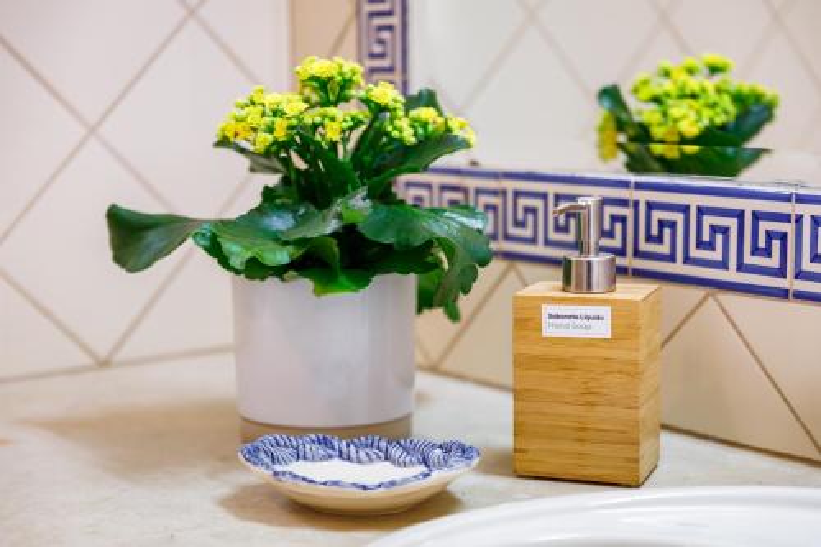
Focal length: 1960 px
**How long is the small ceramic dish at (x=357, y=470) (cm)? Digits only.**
14

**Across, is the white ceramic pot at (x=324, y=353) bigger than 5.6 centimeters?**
Yep

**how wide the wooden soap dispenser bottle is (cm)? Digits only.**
9

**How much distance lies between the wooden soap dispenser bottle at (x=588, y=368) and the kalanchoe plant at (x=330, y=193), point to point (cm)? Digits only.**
21

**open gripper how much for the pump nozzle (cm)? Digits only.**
3

